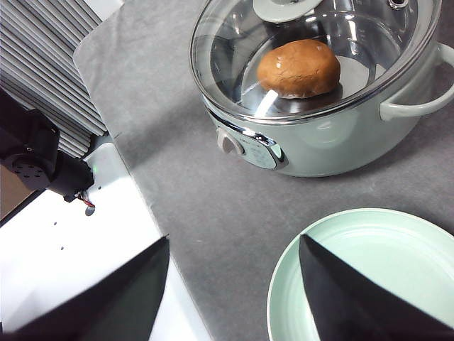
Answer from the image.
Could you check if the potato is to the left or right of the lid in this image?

Left

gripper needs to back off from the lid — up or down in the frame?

Down

